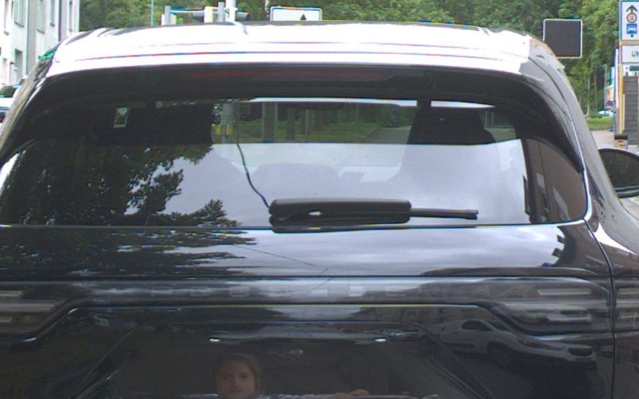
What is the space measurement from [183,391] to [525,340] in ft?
2.33

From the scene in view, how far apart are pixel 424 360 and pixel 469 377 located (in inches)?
4.0

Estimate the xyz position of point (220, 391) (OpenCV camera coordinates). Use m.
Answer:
(-0.20, 0.39, 5.23)

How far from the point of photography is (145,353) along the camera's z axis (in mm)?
5227

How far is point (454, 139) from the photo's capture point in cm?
552

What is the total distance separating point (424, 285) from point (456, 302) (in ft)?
0.52

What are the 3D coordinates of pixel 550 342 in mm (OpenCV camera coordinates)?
(484, 298, 5335)

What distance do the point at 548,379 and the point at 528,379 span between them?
51 mm

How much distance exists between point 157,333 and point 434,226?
23.9 inches

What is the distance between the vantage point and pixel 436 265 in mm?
5315

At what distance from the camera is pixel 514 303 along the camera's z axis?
5.38 meters

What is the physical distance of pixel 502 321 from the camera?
5.15 meters

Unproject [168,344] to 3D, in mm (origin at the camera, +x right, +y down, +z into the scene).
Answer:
(-314, 302, 5347)

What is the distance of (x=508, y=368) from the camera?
5.27 m

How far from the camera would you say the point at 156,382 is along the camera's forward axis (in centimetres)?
549

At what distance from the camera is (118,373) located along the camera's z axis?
528cm

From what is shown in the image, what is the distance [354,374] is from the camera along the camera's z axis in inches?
204

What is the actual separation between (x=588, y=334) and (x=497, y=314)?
0.25 metres
